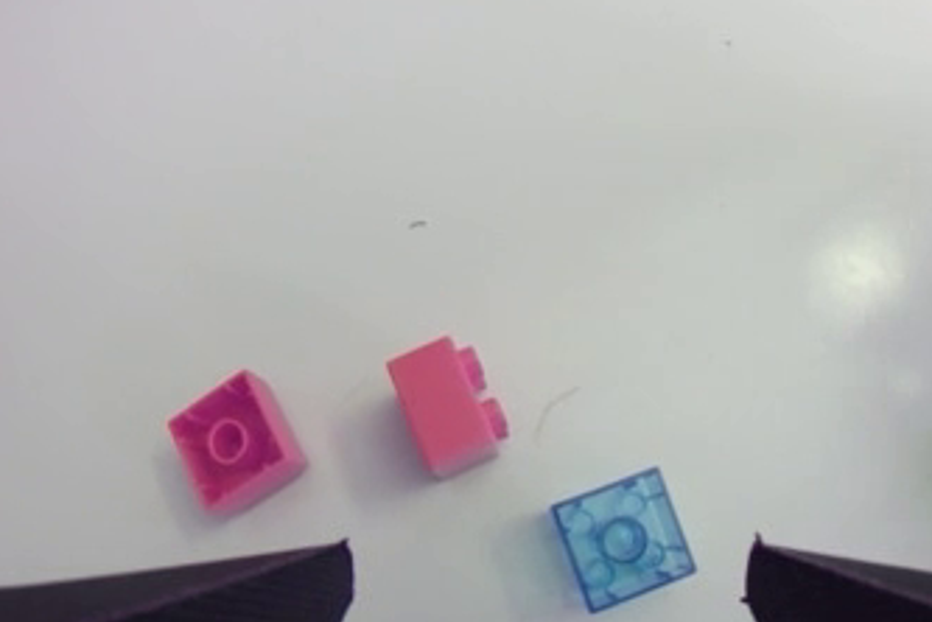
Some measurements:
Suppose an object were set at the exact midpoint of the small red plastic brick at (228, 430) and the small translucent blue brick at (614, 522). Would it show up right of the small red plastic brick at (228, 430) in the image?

yes

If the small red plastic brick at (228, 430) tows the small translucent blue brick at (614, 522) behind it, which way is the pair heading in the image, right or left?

left

